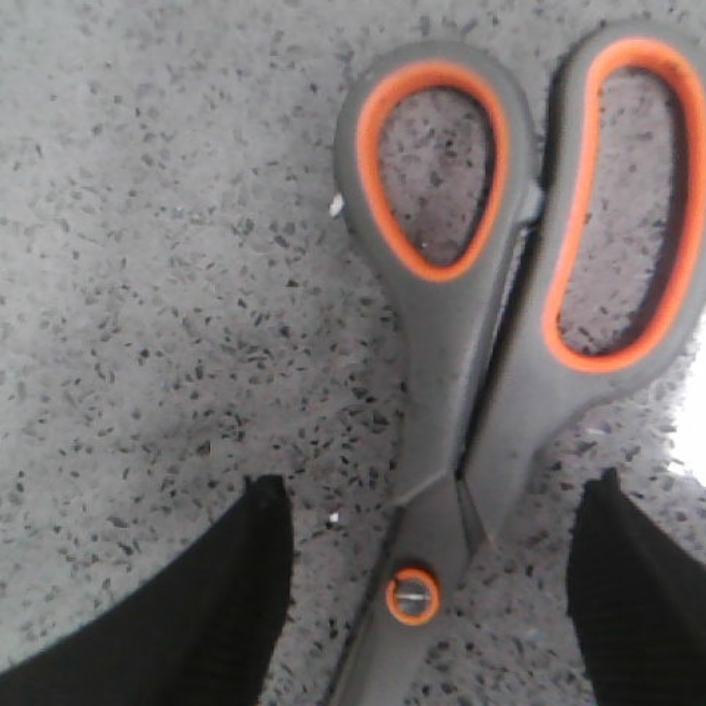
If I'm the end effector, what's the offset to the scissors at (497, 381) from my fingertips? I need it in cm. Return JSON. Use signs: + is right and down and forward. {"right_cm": 1.3, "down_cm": -1.2, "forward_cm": 3.1}
